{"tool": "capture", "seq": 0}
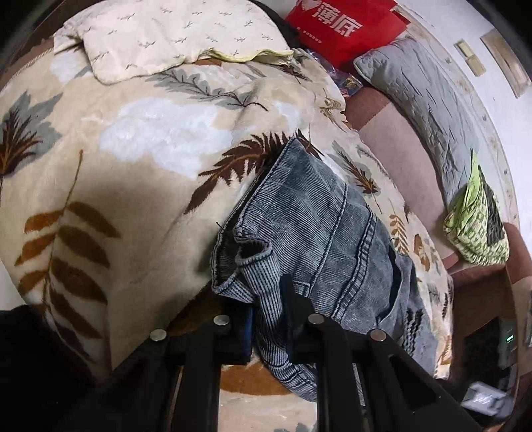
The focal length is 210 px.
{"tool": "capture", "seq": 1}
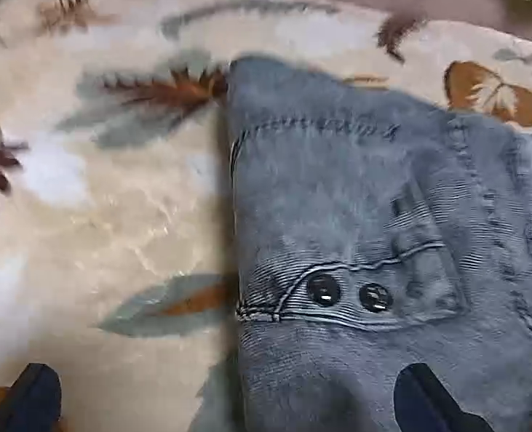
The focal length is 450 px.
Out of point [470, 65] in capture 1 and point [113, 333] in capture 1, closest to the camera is point [113, 333] in capture 1.
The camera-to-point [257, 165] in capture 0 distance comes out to 0.152 m.
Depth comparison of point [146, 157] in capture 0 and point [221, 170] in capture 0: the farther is point [221, 170] in capture 0.
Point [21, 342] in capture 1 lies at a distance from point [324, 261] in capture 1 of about 0.138 m.
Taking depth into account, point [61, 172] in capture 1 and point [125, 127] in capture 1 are 0.057 m apart.
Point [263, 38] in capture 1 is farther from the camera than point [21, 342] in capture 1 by 0.218 m.
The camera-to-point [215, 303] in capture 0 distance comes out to 0.108 m.
